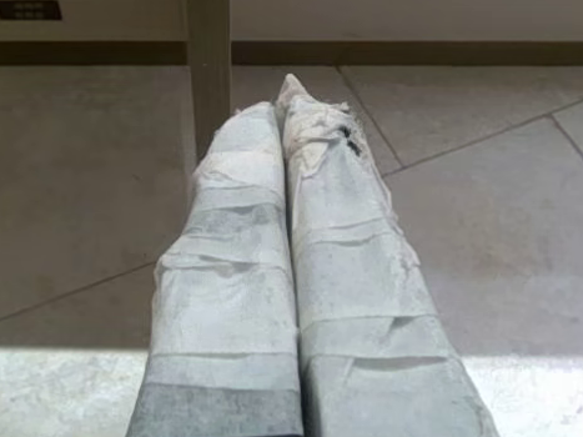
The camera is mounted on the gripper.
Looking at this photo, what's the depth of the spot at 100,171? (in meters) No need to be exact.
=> It's 0.86 m away.
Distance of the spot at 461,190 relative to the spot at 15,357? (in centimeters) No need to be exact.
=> 48 cm
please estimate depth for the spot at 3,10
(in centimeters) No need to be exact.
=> It's 85 cm away.
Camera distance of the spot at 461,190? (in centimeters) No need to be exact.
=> About 87 cm from the camera.
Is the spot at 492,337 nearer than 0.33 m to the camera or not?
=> nope
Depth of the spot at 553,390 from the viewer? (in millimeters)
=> Estimated at 769 mm.
